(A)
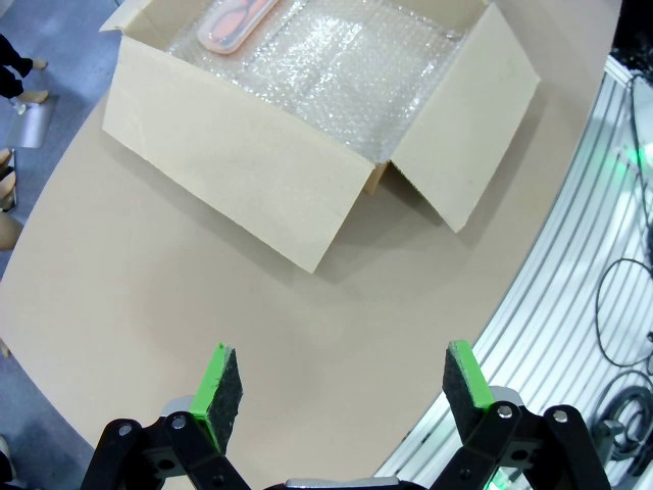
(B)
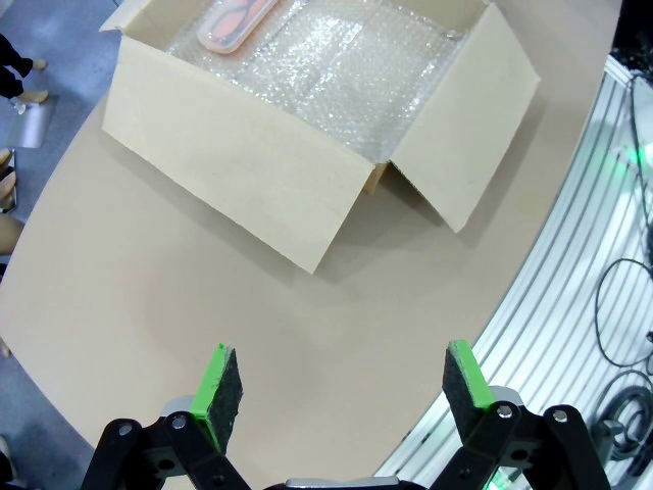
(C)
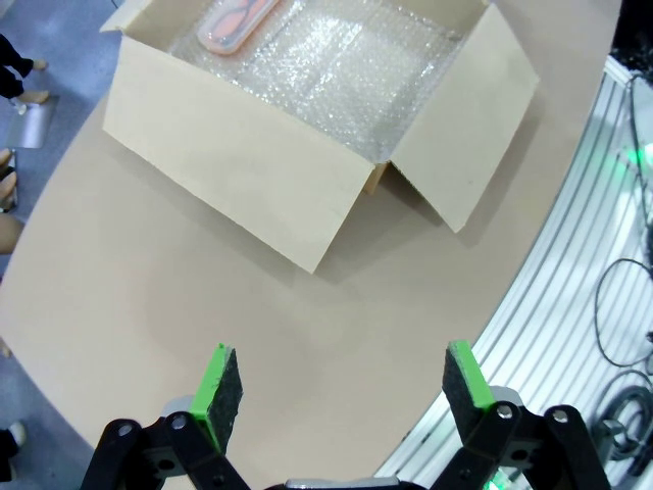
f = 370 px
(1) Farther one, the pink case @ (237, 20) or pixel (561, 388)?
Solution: pixel (561, 388)
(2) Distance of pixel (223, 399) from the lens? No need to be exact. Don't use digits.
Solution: one hundred fourteen millimetres
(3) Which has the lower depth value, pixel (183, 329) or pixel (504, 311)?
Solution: pixel (183, 329)
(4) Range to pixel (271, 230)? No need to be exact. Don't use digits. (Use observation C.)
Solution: three hundred seventy-one millimetres
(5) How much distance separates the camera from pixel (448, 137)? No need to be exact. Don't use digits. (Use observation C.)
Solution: three hundred twenty-seven millimetres
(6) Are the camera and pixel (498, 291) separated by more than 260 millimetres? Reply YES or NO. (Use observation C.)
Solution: YES
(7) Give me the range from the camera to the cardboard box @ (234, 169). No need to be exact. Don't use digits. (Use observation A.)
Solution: three hundred fifty-nine millimetres
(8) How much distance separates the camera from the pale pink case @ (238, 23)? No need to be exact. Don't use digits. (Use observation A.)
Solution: four hundred nine millimetres
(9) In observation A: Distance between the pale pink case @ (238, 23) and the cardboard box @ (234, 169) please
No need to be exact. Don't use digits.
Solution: two hundred nineteen millimetres
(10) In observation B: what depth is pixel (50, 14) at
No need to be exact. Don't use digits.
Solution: one thousand five hundred seventy-six millimetres
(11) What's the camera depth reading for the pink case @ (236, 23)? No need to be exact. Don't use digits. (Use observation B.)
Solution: four hundred eight millimetres
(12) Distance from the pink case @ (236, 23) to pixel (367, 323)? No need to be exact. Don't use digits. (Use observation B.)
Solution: four hundred seven millimetres
